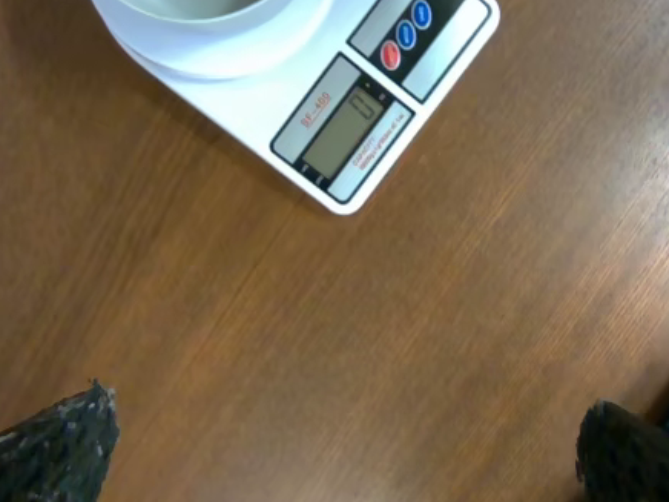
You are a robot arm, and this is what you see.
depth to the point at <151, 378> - 12 in
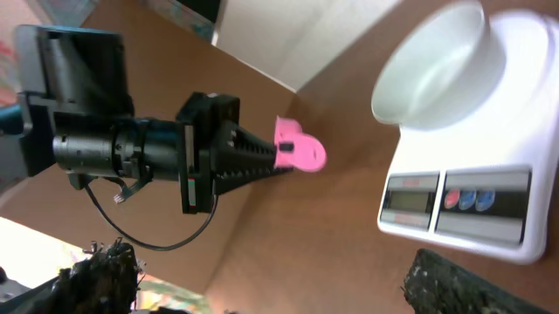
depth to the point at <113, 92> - 9 in
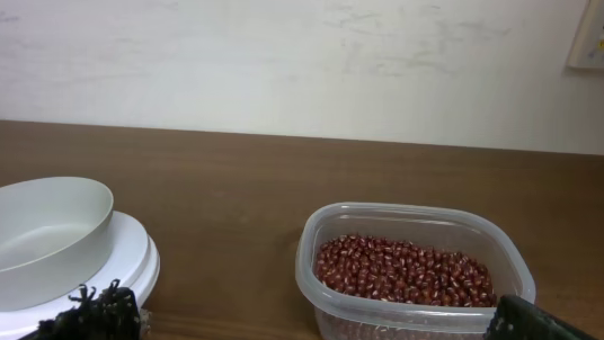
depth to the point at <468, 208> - 17 in
